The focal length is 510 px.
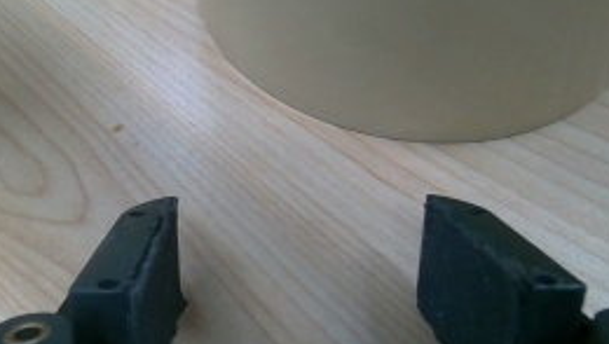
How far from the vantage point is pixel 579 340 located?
0.221 feet

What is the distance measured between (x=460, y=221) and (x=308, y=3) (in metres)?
0.06

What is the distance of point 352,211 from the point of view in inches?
4.74

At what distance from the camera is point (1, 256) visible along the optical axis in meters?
0.11

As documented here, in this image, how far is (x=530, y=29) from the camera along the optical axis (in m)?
0.11

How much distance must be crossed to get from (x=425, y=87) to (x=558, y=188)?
43 millimetres

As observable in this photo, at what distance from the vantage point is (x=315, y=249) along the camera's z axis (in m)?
0.11

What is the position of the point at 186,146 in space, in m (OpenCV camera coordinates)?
(-0.030, -0.006, 0.127)

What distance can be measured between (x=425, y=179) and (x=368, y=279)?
31 mm

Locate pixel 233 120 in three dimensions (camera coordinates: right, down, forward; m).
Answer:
(-0.019, -0.013, 0.133)

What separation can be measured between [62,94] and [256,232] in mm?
68

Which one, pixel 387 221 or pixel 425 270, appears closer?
pixel 425 270

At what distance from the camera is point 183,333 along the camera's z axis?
10.1 cm

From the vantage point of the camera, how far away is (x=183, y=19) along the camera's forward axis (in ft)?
0.51

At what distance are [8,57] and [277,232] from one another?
3.74 inches

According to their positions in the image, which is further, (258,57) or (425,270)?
(258,57)

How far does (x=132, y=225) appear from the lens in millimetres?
78

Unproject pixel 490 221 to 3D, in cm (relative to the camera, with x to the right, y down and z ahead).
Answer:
(2.9, 0.8, 8.3)

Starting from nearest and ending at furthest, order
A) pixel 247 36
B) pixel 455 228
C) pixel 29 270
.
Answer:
pixel 455 228 < pixel 29 270 < pixel 247 36

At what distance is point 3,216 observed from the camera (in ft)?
0.37

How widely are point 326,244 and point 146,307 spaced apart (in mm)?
56

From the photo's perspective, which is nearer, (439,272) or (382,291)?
(439,272)

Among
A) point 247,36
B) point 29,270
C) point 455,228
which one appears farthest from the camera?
point 247,36
